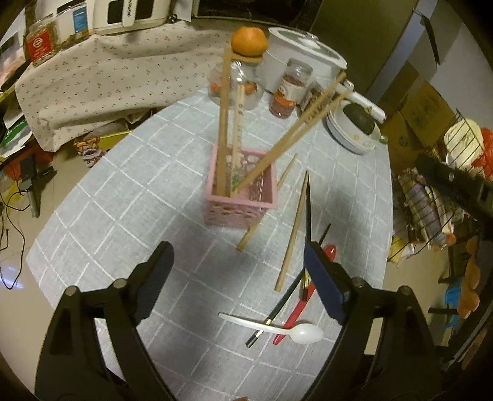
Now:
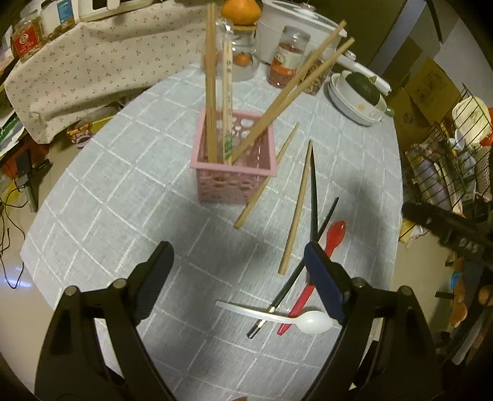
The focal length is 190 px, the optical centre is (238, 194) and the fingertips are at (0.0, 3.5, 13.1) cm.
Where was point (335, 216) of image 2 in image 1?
[326, 240]
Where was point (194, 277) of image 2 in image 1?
[200, 291]
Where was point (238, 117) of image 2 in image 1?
[245, 154]
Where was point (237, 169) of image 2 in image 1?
[243, 202]
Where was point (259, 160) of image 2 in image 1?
[261, 192]
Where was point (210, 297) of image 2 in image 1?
[214, 310]
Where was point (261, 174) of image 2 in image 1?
[263, 206]
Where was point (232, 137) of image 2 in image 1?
[239, 170]
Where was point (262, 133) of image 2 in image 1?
[266, 168]
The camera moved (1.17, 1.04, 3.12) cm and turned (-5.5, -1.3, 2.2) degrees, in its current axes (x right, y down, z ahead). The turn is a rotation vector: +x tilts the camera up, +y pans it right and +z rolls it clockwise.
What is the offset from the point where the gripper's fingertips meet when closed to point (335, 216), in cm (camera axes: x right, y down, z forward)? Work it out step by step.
Match in image 1: (326, 240)
Lens distortion: too large to triangulate
Estimated depth ≈ 27.0 cm
Right of the camera ≈ 15.3 cm
Down from the camera ≈ 3.4 cm
From the fingertips = (right, down, depth) − fingertips = (15.3, 3.4, 27.0) − (0.0, 3.5, 13.1) = (15.3, -0.1, 13.9) cm
Between the fingers? no
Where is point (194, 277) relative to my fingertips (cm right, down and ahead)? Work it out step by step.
Match in image 1: (200, 291)
Lens distortion: large, but it has little effect on this depth
Without the rotation = (200, 291) rotated by (5.5, 1.3, -2.2) degrees = (209, 270)
Disparity in x = 209 − 194 = 15 px
Pixels from centre = 209 − 238 = -29 px
Depth = (focal length × move right − pixels from centre × move ahead) / disparity = (190 × 1.17 − (-29) × 3.12) / 15 = (222.3 − (-90.48)) / 15 = 312.78 / 15 = 20.9 cm
Right of the camera ≈ -5.3 cm
Down from the camera ≈ 9.9 cm
From the fingertips = (right, down, depth) − fingertips = (-5.3, 9.9, 20.9) − (0.0, 3.5, 13.1) = (-5.3, 6.4, 7.8) cm
Between the fingers? no
